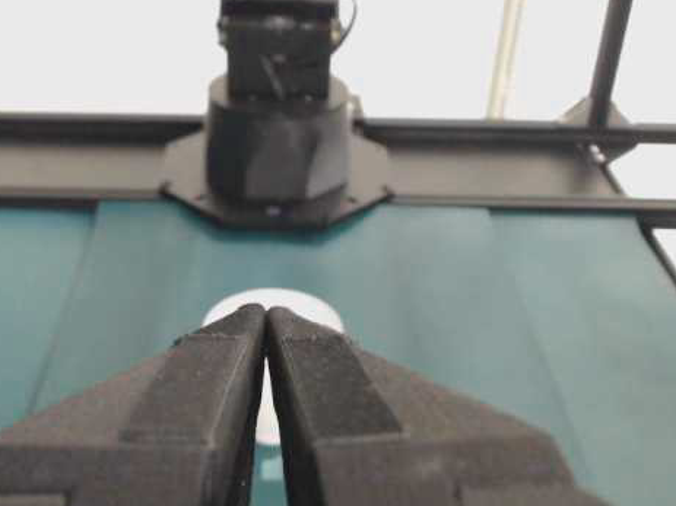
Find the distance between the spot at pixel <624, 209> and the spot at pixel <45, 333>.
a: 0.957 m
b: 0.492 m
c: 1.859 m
b

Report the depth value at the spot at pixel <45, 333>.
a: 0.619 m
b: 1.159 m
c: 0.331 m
a

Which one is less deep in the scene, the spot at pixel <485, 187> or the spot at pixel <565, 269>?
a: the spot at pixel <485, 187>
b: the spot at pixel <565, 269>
b

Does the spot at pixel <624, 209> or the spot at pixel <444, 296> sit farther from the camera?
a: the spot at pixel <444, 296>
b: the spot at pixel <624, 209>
b

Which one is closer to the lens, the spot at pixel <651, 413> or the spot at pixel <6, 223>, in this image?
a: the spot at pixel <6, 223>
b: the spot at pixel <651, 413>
b

